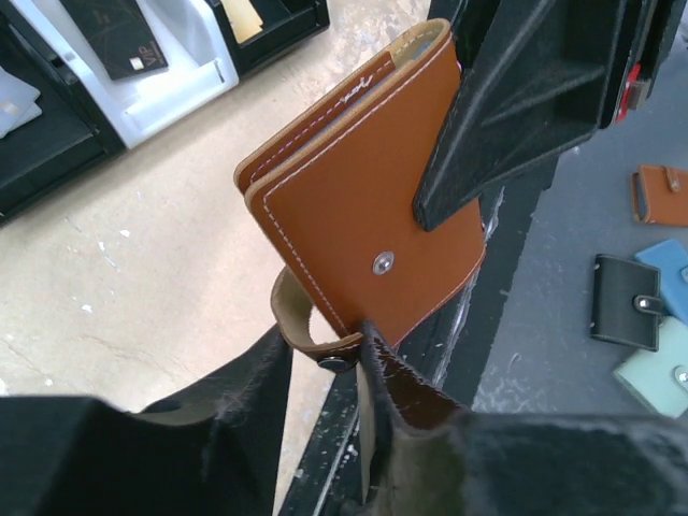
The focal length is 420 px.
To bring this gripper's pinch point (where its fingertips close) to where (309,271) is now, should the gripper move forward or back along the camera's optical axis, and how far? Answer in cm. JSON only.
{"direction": "back", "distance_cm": 3.0}

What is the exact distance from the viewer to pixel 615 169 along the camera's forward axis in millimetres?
557

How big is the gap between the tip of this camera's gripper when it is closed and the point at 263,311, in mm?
259

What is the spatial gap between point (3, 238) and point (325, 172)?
36.7 cm

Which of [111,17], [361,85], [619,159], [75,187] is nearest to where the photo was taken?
[361,85]

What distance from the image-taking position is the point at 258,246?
0.404 metres

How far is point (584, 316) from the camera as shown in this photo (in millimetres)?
500

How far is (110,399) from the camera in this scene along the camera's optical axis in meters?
0.345

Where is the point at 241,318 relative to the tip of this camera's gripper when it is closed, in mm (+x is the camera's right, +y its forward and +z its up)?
(-92, 240, -28)

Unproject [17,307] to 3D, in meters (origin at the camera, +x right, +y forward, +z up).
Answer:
(-0.270, 0.336, -0.038)

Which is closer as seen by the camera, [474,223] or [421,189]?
[421,189]

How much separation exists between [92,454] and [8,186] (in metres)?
0.370

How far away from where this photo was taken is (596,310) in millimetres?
497

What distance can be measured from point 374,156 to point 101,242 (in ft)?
1.105

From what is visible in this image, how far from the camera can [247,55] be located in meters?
0.389

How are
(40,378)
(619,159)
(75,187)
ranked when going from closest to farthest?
(40,378)
(75,187)
(619,159)

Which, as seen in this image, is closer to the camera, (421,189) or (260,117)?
(421,189)

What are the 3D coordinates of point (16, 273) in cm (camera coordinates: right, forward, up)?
(-27.4, 34.0, -1.0)

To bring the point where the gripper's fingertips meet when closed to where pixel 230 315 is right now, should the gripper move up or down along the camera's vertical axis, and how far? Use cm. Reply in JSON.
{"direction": "down", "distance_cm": 2.5}

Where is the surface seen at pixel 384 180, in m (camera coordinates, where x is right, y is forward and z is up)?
(0.010, 0.119, 0.023)

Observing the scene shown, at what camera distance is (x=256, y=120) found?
0.425m

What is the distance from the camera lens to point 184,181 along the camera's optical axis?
393 millimetres

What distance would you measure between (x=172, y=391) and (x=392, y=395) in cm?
33.3

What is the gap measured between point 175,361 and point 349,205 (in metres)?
0.312

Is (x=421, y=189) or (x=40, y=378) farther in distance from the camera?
(x=40, y=378)

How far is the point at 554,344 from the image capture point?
480 mm

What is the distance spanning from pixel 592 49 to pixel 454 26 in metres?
0.047
